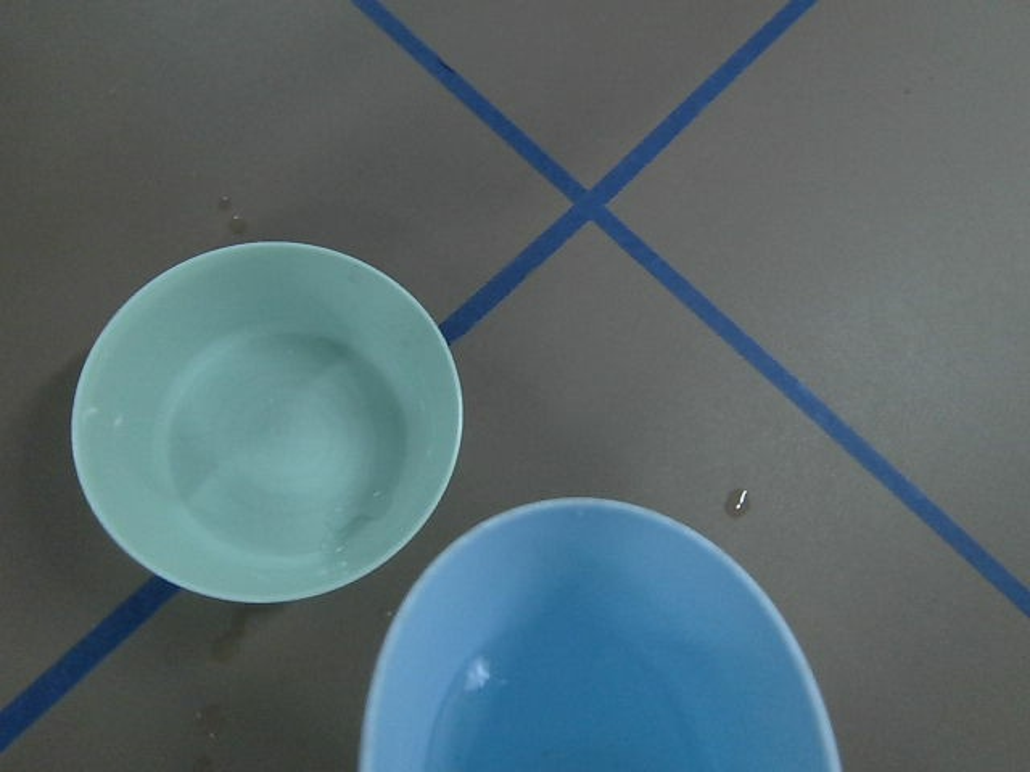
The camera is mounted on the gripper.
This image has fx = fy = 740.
- width of the pale green bowl at (266, 414)?
- 0.117 m
- Quick one: depth of the pale green bowl at (266, 414)?
- 0.275 m
